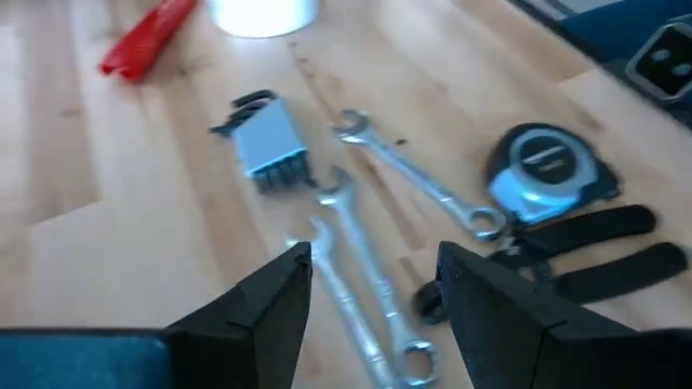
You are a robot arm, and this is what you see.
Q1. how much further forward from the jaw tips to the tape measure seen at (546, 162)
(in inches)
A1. 4.2 inches

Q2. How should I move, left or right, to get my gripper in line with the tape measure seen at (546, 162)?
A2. right

